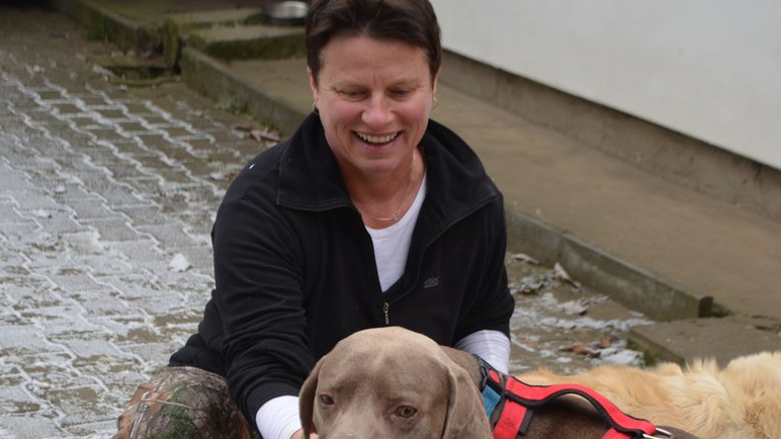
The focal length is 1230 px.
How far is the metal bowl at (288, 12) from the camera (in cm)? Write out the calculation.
Endpoints: (263, 13), (307, 13)
Physical size: about 38.3 cm
Size in pixels = 307 - 263 = 44 px
Depth = focal length * physical size / size in pixels = 1230 * 38.3 / 44 = 1070.7 cm
